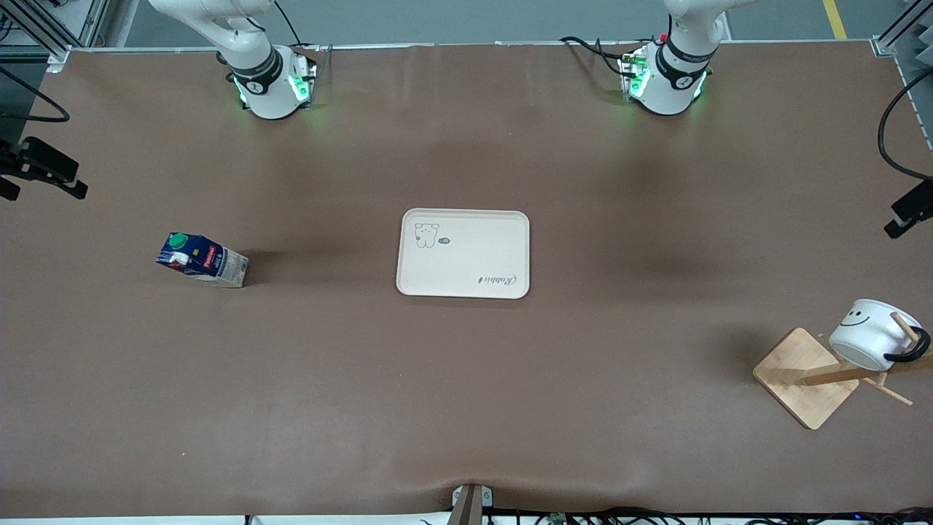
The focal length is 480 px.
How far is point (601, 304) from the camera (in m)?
1.087
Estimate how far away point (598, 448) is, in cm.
98.3
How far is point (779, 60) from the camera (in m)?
1.330
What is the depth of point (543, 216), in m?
1.169
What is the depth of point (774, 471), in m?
0.959
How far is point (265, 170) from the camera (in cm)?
123.1
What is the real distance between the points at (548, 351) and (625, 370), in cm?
16.7
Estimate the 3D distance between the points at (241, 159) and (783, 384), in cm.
137.1
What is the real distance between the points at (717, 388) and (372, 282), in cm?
79.1
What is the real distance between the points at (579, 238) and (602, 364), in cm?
29.8
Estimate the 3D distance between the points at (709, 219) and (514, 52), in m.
0.685
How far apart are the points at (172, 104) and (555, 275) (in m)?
1.124
